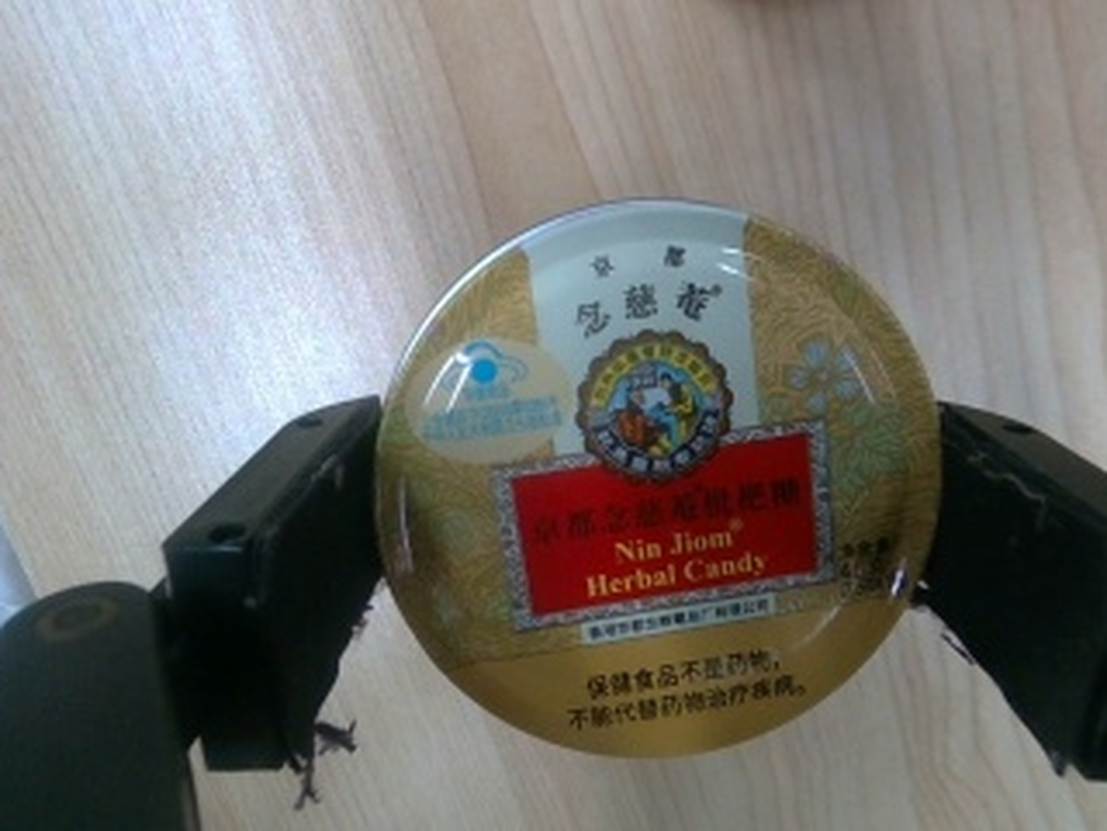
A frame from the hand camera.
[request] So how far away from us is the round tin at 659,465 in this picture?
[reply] Somewhere near 0.082 metres.
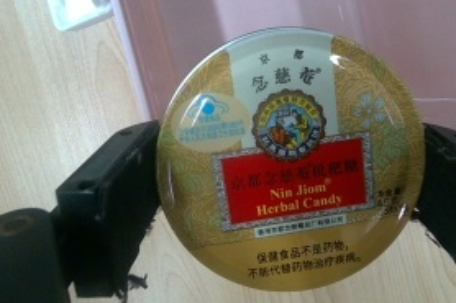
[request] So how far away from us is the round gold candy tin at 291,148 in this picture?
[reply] Somewhere near 0.082 metres.
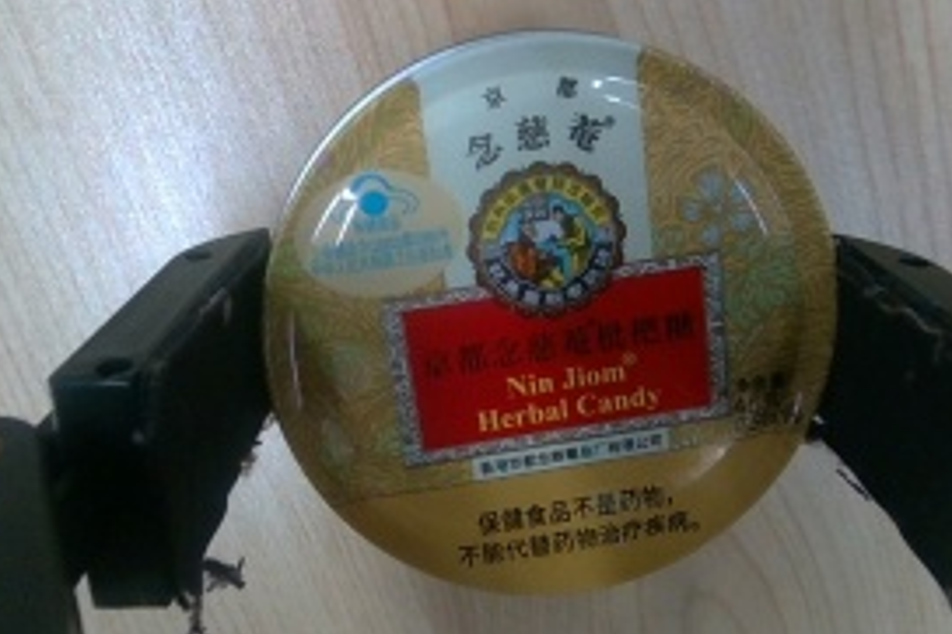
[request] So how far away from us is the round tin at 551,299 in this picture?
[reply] Somewhere near 0.082 metres.
